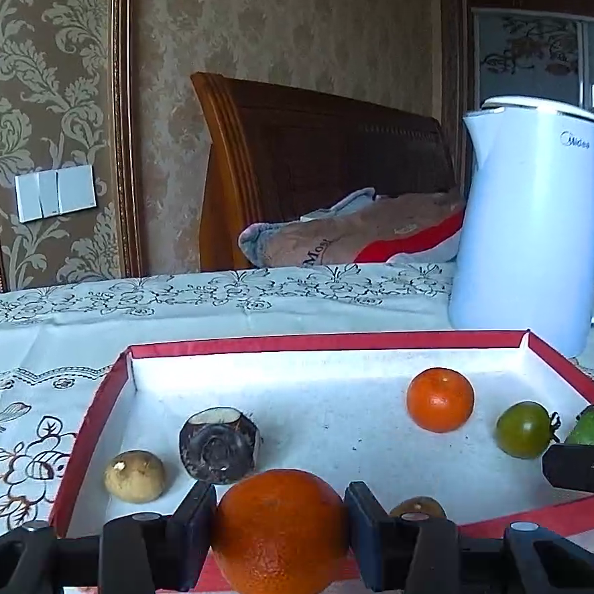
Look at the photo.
Which way, left or right, should the green tomato located at 525,430 be dragged across the image to reach the pale brown fruit located at 135,477?
A. left B. right
Answer: A.
To get the white kettle located at 540,222 over to the small mandarin located at 441,399, would it have to go right or left in the image?
A. right B. left
Answer: B.
Given the dark root chunk located at 220,444, is the small mandarin located at 441,399 left or right of it in the image?
A. right B. left
Answer: A.
